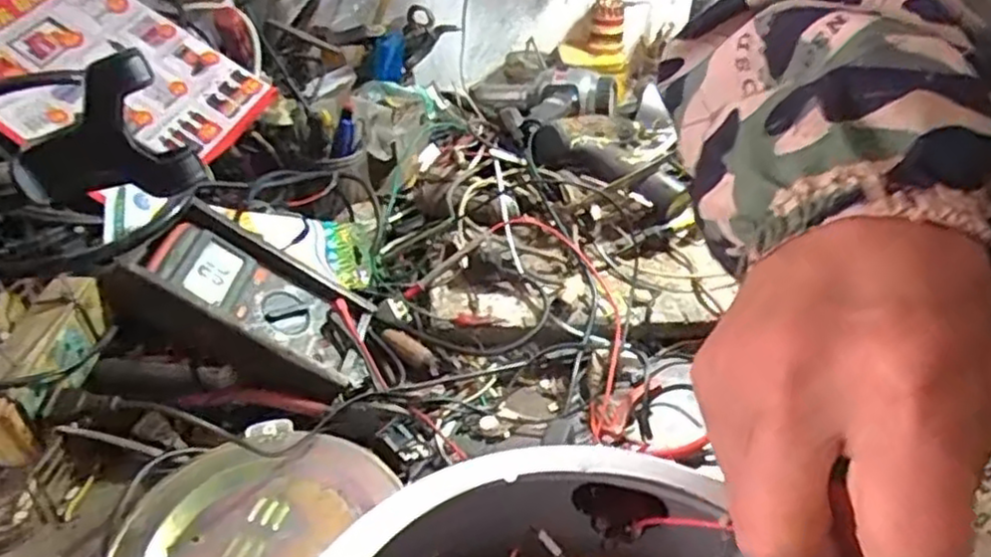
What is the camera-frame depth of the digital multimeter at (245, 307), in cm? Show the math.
Edges: (155, 251), (367, 371)
True size across the line of sight ≈ 21.3 cm
Size in the image = √((367 − 155)² + (371 − 251)²) = 244 px
Focal length ≈ 720 px
Distance from the camera = focal length × true size / size in the image = 720 × 21.3 / 244 = 62.9 cm
